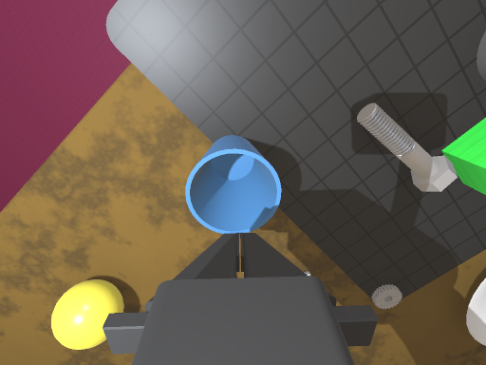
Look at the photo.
### Need depth of the ball at column 85, row 314 from the camera. (in cm)
25.3 cm

### Less than 20 cm between the lens and pixel column 418, row 181? (yes/no)
no

### Say whether the gear at column 387, row 296 sits closer to the lens than the cup at column 233, row 187 does. (yes/no)
no

### closer to camera: pixel column 433, row 328 or the bolt at column 408, row 150?
the bolt at column 408, row 150

### Camera distance of pixel column 395, row 340? (in cm)
37.9 cm

### Find the distance between pixel column 450, row 340 and the camera. (in cm)
38.5 cm

### Let me know the depth of pixel column 83, row 40. (in cm)
94.6 cm

